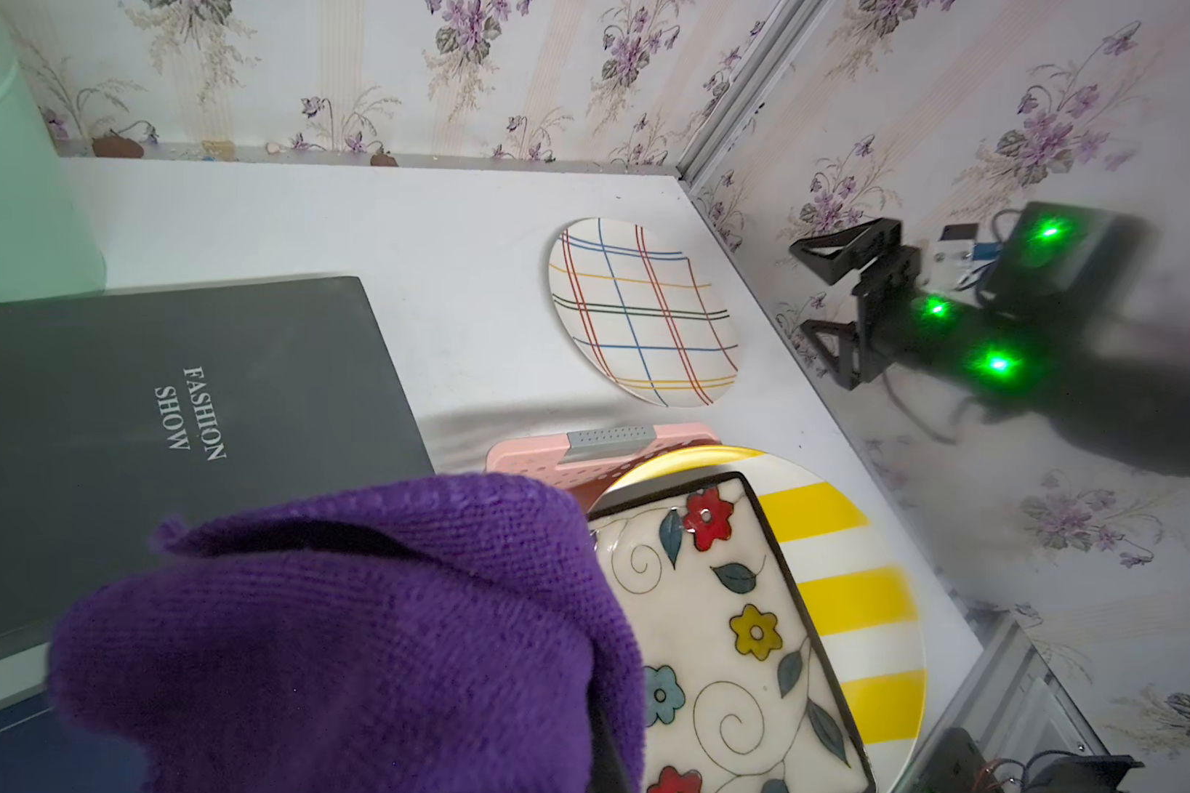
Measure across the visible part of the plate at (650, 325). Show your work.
Physical size: about 25.5 cm
Edges: (568, 227), (715, 399)
Size in pixels = sqrt((715 - 568)^2 + (399 - 227)^2) = 226 px
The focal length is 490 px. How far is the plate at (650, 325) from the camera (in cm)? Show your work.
Depth = focal length * physical size / size in pixels = 490 * 25.5 / 226 = 55.3 cm
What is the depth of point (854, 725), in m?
0.319
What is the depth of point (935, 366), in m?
0.383
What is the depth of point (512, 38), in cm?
51.7
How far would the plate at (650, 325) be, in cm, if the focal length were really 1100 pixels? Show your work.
Depth = focal length * physical size / size in pixels = 1100 * 25.5 / 226 = 124.1 cm
